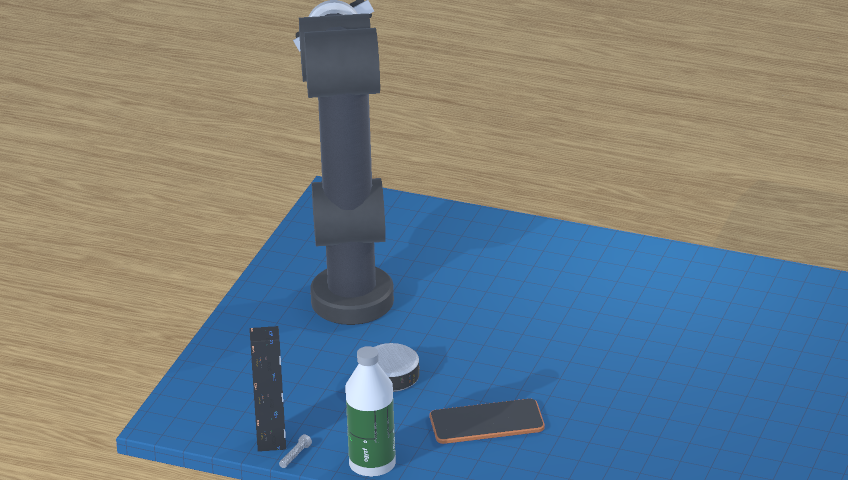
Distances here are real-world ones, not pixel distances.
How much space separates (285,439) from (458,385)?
0.966 feet

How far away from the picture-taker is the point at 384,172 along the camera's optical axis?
695.4 centimetres

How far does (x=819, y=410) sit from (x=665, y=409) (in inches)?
8.87

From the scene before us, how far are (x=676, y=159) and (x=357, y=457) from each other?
2.43 m

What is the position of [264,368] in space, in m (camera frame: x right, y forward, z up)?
(-0.228, 4.662, -0.183)

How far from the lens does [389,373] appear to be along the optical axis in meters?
4.84

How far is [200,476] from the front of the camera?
6.07 meters

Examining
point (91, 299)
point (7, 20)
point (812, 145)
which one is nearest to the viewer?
point (91, 299)

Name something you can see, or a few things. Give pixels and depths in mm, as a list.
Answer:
- phone [486, 421]: 4774 mm
- bolt [296, 450]: 4719 mm

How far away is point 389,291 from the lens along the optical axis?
5023 millimetres

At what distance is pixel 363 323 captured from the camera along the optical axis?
5.01m

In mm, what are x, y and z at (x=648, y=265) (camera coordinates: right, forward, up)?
(352, 5125, -40)

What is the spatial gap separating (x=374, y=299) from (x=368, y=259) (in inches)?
2.52

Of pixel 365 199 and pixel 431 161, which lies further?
pixel 431 161

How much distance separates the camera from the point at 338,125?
15.840 feet

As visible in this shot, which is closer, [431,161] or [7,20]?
[431,161]

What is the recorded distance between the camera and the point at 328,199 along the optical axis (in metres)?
4.92

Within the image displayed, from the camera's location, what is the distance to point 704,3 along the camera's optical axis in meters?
7.54
